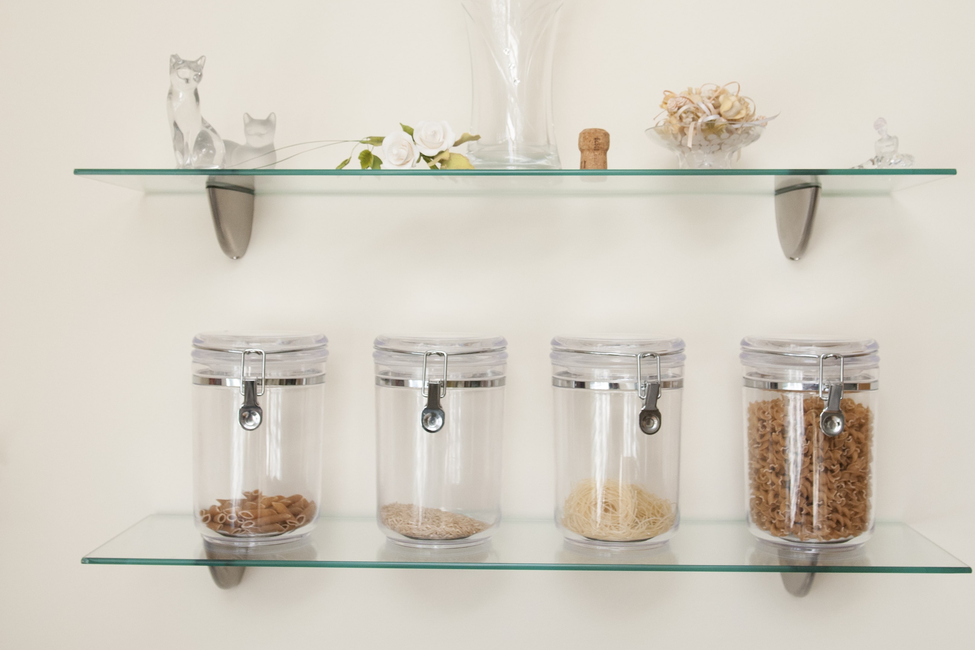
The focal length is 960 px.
Before I do anything, I need to know how wide the clear plastic canister at 257,435 is. Give it in centimeters. Digits only. 12.7
Before I do anything, I need to know how wide the canister with vermicelli noodles at 617,440 is. Give it in centimeters. Digits only. 11.8
Please estimate how far the canister lid at 259,355 lies from the canister with vermicelli noodles at 617,440. Give it in centimeters. Digits only. 36.7
If you measured straight from the clear glass vase at 511,24 to the clear plastic canister at 257,435 with a ruler, what would you get, in centimeters? Digits only. 49.9
